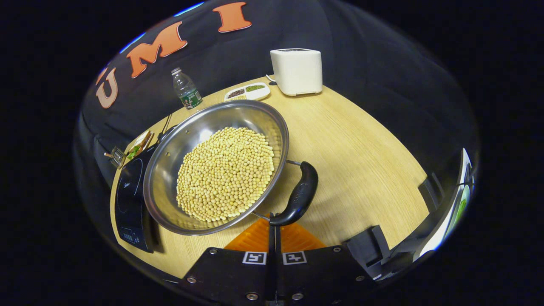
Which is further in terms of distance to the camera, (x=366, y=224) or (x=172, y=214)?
(x=172, y=214)

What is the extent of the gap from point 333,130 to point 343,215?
7.12 inches

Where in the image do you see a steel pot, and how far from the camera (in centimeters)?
(170, 157), 23.1 centimeters

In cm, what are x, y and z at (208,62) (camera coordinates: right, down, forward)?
(-31.2, -51.6, 44.8)

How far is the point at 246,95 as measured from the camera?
0.408m

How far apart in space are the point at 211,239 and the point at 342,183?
0.218 meters

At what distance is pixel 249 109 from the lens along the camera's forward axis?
9.55 inches

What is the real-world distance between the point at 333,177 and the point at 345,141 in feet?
0.281

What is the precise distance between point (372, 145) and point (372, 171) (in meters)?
0.063

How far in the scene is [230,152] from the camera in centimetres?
23.5

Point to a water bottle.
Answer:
[185,89]

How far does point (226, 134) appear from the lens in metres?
0.264

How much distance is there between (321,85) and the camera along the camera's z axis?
320 millimetres

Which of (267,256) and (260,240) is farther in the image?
(260,240)

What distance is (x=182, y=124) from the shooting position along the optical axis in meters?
0.245

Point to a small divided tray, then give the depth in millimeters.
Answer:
[246,91], 435 millimeters

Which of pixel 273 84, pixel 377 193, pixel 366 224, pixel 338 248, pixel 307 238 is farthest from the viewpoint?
pixel 273 84

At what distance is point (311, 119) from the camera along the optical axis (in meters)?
0.278

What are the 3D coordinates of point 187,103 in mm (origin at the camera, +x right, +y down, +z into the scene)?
(-251, -178, 313)

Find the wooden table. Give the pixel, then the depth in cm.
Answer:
(361, 148), 20.3 cm

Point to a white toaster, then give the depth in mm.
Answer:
[296, 70], 279 mm

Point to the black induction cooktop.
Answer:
(127,191)

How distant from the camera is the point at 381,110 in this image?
19.01 inches
